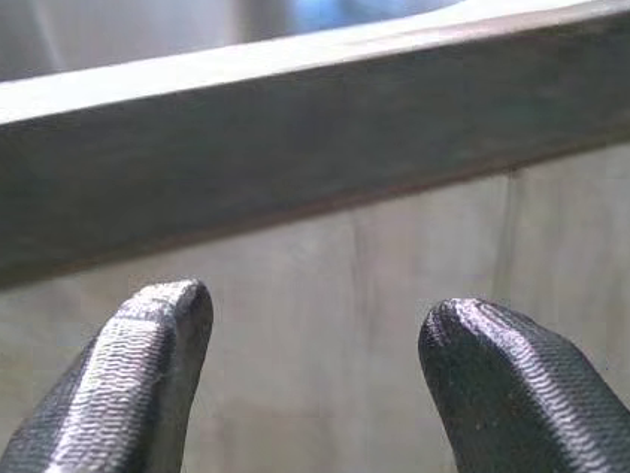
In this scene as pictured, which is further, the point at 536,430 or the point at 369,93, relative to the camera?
the point at 369,93

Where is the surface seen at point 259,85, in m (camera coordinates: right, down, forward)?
(-0.027, -0.071, 0.290)

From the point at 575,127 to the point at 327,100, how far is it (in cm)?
16.6

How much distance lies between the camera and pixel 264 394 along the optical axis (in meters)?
0.424

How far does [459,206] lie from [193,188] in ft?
0.574

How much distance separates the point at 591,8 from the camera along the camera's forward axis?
14.16 inches

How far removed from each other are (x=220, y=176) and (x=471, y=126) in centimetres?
14.5

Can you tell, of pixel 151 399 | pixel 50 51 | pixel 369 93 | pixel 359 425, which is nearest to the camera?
pixel 151 399

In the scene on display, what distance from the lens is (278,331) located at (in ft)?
1.299

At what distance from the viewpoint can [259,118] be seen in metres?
0.298

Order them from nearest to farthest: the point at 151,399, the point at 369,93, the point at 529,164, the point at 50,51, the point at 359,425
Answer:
1. the point at 151,399
2. the point at 369,93
3. the point at 529,164
4. the point at 359,425
5. the point at 50,51

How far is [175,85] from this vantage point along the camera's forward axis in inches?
11.26

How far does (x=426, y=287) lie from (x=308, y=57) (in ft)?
0.609

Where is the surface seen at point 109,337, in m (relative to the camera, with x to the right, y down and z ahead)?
(-0.025, 0.013, 0.073)

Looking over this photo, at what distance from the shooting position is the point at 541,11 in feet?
1.202

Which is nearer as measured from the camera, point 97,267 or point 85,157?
point 85,157

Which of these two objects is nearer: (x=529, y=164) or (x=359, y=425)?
(x=529, y=164)

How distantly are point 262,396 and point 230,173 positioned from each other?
0.604ft

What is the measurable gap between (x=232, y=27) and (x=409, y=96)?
1.566 feet

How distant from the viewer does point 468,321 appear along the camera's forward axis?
0.296 feet

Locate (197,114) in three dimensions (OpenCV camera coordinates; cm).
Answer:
(-5.6, -5.8, 28.6)

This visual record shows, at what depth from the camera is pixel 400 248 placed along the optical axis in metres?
0.394

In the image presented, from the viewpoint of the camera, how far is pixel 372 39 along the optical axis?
335 mm
